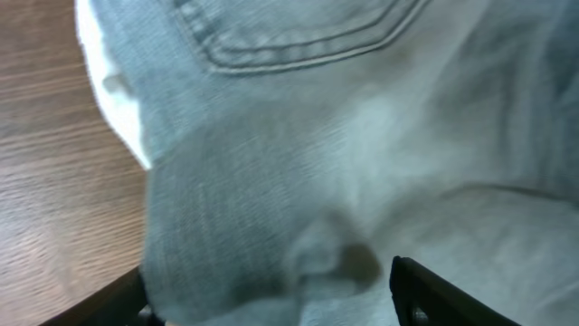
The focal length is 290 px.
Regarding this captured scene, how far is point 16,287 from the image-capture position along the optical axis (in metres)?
0.140

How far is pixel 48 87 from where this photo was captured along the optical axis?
0.138 meters

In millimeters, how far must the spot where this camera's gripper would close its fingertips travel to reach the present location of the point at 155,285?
39

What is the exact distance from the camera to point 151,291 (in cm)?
8.0

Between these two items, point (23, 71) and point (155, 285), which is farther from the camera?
point (23, 71)

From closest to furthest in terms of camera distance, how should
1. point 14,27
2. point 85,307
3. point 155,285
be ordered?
1. point 85,307
2. point 155,285
3. point 14,27

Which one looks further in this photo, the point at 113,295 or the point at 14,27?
the point at 14,27

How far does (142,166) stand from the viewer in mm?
148

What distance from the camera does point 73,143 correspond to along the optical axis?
0.141m

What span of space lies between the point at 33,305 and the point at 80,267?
2.7cm

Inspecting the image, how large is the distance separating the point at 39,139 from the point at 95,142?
2.4cm

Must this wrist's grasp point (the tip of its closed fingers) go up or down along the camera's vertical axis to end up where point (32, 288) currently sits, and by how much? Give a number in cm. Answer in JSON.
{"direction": "down", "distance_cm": 2.7}

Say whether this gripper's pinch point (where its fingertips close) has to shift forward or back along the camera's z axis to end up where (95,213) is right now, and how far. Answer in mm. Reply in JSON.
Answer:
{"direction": "forward", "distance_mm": 51}

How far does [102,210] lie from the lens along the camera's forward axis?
5.75 inches

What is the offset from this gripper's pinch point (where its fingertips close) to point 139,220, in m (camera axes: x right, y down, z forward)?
(-0.075, -0.005, 0.055)

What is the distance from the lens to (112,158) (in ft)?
0.477

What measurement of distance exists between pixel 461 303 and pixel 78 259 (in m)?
0.165

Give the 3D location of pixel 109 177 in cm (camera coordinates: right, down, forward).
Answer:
(-8.8, 0.7, 14.6)

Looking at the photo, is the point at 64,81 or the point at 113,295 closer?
the point at 113,295

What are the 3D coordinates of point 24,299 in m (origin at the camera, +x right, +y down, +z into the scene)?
(-0.127, 0.067, 0.141)

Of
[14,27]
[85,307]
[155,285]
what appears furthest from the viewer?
[14,27]

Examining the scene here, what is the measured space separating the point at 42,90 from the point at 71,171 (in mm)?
40

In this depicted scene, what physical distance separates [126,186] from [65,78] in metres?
0.059

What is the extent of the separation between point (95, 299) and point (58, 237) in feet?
0.349

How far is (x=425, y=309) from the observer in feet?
0.245

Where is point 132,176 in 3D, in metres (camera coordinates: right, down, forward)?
(-0.078, 0.007, 0.148)

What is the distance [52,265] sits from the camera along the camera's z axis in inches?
5.63
